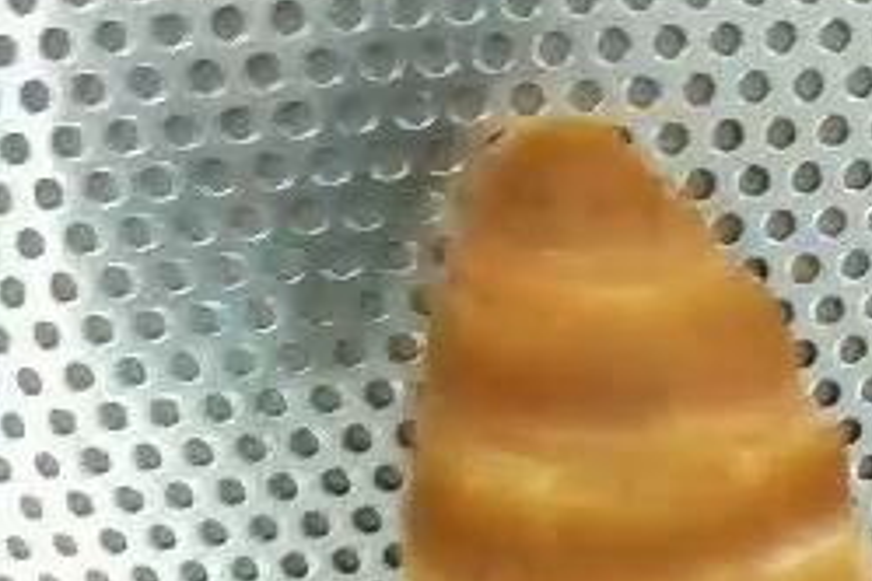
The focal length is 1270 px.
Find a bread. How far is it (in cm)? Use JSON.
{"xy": [639, 568], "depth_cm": 15.3}
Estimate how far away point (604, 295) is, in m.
0.152
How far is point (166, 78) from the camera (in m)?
0.166
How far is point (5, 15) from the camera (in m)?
0.159
